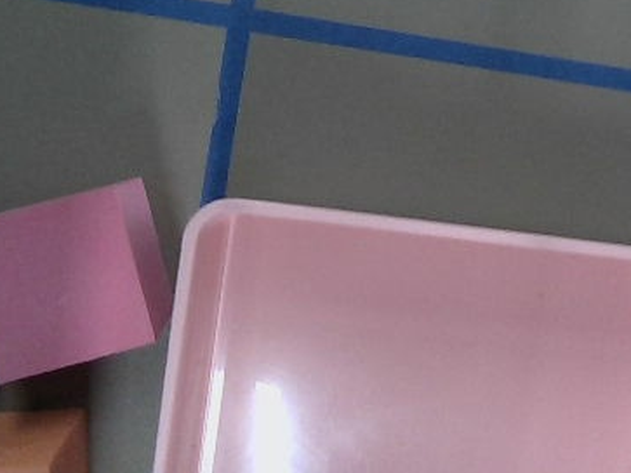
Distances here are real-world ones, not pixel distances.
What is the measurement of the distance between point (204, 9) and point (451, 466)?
0.23 metres

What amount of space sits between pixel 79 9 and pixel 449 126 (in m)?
0.17

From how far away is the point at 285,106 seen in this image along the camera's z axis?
13.53 inches

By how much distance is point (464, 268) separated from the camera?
355 mm

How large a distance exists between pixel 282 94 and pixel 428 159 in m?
0.07

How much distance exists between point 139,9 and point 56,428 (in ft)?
0.58

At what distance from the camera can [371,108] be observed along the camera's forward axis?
0.35 metres

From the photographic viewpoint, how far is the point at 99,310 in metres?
0.29

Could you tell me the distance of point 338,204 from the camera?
35.1 cm

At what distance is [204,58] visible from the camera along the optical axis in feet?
1.11

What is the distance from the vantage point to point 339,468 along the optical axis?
0.36 m

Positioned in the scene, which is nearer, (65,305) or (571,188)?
(65,305)

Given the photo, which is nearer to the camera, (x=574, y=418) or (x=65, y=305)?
(x=65, y=305)

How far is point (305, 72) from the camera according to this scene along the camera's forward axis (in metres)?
0.34

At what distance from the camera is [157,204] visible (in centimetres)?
34.6

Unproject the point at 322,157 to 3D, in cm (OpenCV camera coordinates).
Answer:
(0.3, -3.4, 34.8)

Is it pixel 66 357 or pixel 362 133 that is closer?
pixel 66 357

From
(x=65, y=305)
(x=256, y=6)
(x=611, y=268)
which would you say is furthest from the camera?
(x=611, y=268)

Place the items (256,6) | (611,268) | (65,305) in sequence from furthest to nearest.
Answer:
(611,268) → (256,6) → (65,305)

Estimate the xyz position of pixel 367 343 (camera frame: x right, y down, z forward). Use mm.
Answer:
(23, 47, 357)

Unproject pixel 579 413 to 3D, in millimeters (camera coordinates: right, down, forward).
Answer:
(121, 80, 367)

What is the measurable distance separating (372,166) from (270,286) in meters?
0.07

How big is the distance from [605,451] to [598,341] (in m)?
0.05
